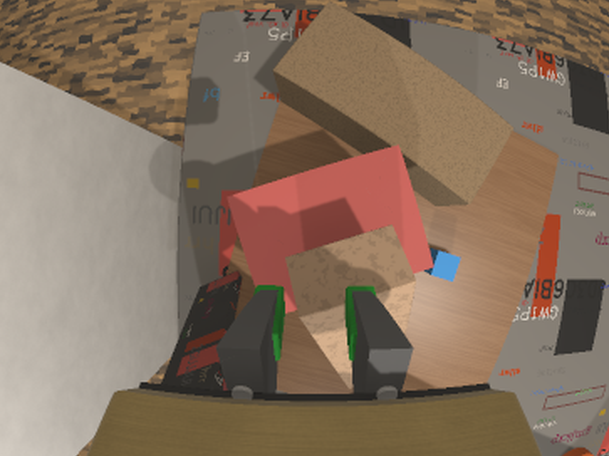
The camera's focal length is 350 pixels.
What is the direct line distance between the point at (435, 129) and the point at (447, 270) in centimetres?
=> 12.6
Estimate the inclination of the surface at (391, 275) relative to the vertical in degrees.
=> 53
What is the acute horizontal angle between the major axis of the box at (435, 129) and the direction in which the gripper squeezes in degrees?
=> 34
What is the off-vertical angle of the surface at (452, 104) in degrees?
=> 90
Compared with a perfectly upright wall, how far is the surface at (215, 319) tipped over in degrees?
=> 15
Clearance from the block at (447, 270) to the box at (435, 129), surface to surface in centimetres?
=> 3.9
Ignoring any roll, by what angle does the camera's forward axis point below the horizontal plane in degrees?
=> 87
